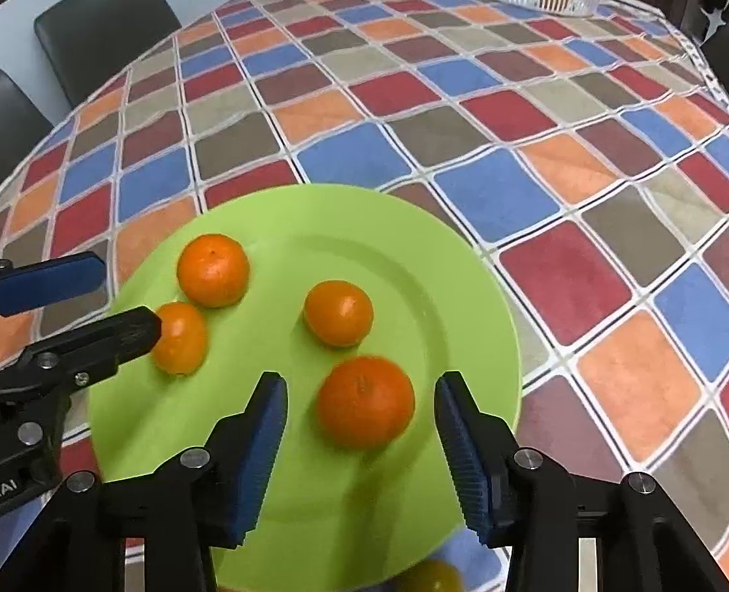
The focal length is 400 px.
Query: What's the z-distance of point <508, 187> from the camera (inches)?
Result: 10 inches.
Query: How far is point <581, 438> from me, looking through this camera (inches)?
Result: 7 inches.
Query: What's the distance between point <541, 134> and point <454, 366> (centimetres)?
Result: 22 centimetres.
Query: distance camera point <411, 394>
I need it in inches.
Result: 6 inches.
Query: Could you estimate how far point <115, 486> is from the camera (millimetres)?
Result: 67 millimetres.
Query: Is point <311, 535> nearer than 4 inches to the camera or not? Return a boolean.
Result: False
